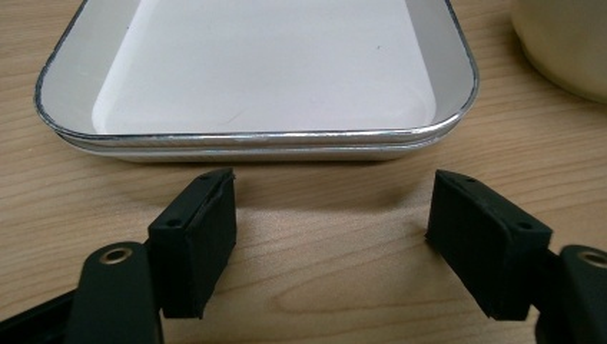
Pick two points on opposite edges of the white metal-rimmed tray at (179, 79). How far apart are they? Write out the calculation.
Real size ≈ 15.1 cm
Edges: (39, 80), (477, 80)
Apparent size = 477 - 39 = 438 px
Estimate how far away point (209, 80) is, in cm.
13.6
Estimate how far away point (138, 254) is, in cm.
6.1
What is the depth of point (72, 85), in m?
0.119
